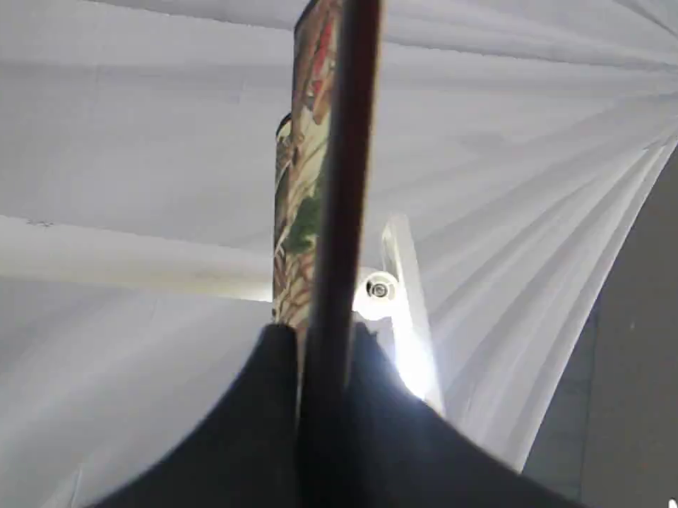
Between the point at 97,267 and the point at 667,451, how much farther out is the latter (metres)? Return JSON. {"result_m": 3.190}
Identify whichever of the point at 590,231 and the point at 235,456 lies farther from the camera. Return JSON. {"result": "point at 590,231"}
From the camera's point of view, how much farther is the point at 498,133 than the point at 49,65 (metres)? Return JSON. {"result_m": 0.199}
The point at 498,133 from the point at 667,451, distance (metres)? Return JSON. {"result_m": 2.979}
how far the point at 49,65 from the point at 97,267
In metres, please. Return JSON. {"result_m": 0.831}
What's the length of the vector from the point at 590,231 to the point at 39,309 (metres)? Return JSON. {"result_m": 1.040}
